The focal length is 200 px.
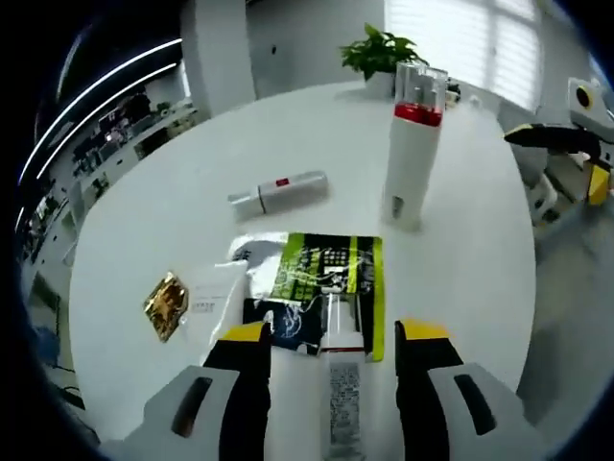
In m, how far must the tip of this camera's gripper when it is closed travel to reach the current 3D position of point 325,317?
0.01

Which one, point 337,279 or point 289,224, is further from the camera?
point 289,224

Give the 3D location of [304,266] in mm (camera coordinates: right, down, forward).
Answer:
(-21, 27, 187)

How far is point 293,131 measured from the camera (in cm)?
43.6

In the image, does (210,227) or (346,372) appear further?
(210,227)

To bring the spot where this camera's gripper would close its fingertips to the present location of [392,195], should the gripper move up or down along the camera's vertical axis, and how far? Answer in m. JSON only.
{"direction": "up", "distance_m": 0.090}

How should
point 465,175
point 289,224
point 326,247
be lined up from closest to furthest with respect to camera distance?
point 326,247 < point 289,224 < point 465,175

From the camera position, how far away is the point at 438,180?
277mm

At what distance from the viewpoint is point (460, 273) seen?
0.17 m

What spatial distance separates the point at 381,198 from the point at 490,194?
0.21m

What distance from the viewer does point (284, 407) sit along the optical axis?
0.349 ft

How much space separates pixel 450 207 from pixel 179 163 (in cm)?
59.2

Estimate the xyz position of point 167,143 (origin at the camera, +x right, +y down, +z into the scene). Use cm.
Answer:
(-69.0, -40.3, 60.4)

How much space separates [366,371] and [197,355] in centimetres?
14.3

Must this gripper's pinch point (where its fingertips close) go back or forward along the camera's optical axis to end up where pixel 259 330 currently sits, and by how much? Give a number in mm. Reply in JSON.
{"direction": "back", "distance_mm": 32}

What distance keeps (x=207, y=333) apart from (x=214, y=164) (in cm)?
35.5

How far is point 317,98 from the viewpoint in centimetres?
72.7

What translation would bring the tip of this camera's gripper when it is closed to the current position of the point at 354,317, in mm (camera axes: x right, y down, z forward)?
(22, 6, 10)

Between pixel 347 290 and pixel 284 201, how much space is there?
0.13 meters

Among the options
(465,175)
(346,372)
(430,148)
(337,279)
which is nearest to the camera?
(346,372)

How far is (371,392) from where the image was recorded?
0.11 metres

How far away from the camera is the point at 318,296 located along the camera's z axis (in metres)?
0.17

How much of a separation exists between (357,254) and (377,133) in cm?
34.1

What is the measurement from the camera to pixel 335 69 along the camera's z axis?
1.89 meters

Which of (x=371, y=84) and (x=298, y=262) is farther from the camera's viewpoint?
(x=371, y=84)

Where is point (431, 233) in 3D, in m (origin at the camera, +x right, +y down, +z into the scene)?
(0.116, -0.003, 0.206)

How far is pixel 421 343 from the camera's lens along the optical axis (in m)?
0.08
